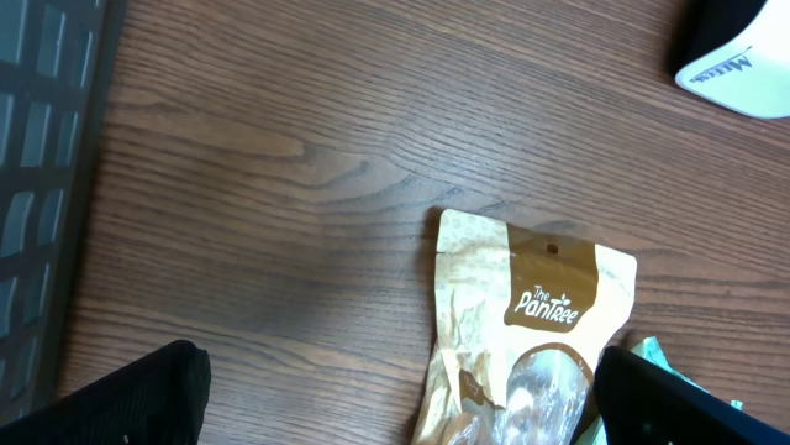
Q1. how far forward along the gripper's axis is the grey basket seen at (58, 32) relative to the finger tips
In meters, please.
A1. Approximately 0.105 m.

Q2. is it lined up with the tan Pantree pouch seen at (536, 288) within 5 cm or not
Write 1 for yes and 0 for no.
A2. 0

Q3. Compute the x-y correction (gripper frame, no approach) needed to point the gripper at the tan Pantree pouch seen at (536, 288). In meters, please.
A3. Shift 0.082 m to the right and 0.066 m down.

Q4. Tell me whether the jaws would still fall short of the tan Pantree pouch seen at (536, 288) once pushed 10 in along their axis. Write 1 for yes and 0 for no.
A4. 0

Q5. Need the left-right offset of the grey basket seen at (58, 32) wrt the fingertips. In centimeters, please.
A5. 13.4 cm to the left or so.

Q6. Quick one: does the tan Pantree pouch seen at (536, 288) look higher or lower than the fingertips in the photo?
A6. In the photo, the tan Pantree pouch seen at (536, 288) appears higher than the fingertips.

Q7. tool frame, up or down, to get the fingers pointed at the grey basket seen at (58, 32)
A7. In gripper coordinates, pointing straight at the grey basket seen at (58, 32) requires the gripper to move up.

